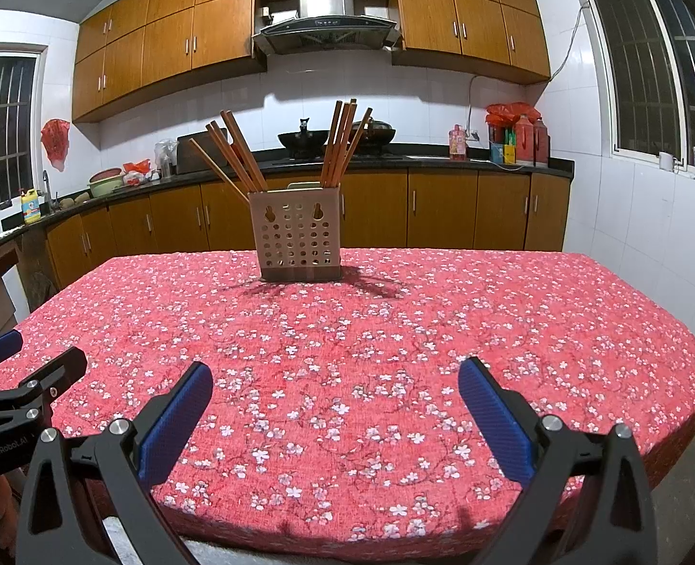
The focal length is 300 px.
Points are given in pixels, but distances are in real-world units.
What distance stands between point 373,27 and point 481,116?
1060 millimetres

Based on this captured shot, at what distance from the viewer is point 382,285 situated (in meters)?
0.439

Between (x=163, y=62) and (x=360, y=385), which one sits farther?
(x=163, y=62)

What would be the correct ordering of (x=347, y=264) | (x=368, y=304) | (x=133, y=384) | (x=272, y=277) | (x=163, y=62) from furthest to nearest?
1. (x=163, y=62)
2. (x=347, y=264)
3. (x=272, y=277)
4. (x=368, y=304)
5. (x=133, y=384)

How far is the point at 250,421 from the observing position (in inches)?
8.42

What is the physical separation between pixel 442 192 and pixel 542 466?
5.341 ft

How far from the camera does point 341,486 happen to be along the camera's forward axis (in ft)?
0.539

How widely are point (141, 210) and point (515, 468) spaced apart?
1.988 meters

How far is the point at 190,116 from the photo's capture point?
5.694 feet

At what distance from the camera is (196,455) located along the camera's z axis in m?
0.176

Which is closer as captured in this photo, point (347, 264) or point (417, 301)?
point (417, 301)

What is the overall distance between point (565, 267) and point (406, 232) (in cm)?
114.7

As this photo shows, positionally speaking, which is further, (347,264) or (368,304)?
(347,264)

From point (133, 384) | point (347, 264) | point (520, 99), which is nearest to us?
point (133, 384)

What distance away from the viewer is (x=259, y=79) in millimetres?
1671

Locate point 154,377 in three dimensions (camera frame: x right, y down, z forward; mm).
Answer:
(-198, 99, 248)

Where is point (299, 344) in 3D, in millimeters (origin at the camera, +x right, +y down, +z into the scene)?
(-51, 66, 311)

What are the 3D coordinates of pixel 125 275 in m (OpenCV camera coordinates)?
(-0.464, -0.012, 0.493)

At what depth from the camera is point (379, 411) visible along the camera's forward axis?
0.745 ft

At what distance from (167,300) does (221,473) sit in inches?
12.68

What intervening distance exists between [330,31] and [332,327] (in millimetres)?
1797

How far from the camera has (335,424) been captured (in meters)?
0.215

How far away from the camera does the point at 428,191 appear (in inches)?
59.58
